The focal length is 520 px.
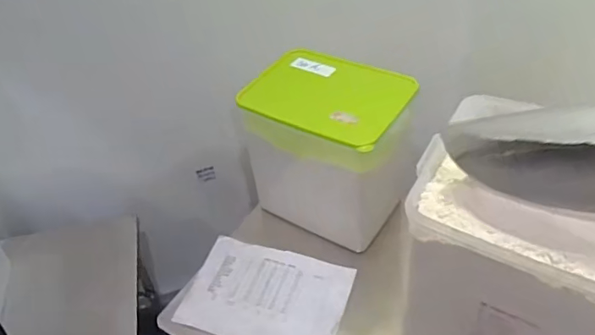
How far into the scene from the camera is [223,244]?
106.5cm

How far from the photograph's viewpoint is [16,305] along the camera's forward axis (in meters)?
1.057

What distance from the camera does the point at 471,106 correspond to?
670 millimetres

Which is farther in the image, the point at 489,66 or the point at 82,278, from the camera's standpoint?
the point at 489,66

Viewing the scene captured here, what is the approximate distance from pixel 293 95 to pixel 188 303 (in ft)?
1.447

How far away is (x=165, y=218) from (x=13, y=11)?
59.3cm

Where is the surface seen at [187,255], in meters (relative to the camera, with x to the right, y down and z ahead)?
(-0.293, 0.233, 1.376)

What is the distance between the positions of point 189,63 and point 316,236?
595mm

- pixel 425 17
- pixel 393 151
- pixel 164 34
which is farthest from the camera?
pixel 425 17

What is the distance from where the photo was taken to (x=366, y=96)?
3.133ft

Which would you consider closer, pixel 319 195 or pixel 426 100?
pixel 319 195

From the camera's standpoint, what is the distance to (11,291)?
3.440 feet

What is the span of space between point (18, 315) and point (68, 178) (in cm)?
30.8

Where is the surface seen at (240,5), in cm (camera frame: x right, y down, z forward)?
(-16.2, -46.4, 146.7)

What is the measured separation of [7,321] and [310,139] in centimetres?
71.5

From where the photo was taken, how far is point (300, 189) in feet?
3.544

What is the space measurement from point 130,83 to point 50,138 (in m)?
0.242

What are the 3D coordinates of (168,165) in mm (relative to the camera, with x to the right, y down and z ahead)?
(-334, -6, 1334)

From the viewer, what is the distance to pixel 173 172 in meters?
1.339

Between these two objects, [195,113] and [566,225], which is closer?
[566,225]

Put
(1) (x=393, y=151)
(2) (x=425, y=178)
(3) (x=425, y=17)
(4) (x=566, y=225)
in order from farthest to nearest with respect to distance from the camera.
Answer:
(3) (x=425, y=17) → (1) (x=393, y=151) → (2) (x=425, y=178) → (4) (x=566, y=225)

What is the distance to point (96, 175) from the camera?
4.008 ft

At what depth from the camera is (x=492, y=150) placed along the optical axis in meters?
0.561
